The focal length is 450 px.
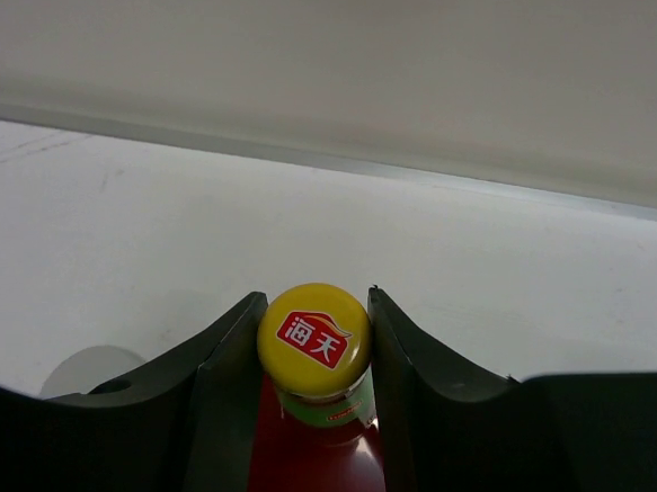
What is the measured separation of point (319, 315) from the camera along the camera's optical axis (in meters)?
0.118

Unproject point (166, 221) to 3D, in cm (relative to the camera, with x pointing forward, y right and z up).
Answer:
(45.6, -16.7, 2.5)

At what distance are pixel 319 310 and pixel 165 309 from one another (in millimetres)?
330

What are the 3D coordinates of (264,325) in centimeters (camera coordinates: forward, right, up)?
(11.9, -1.7, -2.1)

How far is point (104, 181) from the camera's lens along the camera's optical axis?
481 millimetres

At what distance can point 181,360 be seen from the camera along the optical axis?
88 millimetres

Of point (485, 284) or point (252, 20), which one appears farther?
point (485, 284)

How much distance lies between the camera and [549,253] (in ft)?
1.420

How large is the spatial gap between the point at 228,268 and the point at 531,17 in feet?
1.079

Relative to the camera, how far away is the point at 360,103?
439 mm

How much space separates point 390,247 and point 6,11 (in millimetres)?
443

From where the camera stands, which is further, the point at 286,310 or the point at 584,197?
the point at 584,197

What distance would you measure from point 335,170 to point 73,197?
0.924 feet

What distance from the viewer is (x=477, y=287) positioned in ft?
1.365

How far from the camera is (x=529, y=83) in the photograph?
37.2cm

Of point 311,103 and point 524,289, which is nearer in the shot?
point 524,289

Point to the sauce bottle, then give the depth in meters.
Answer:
[327, 403], 0.119 meters

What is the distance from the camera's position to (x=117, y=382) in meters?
0.077
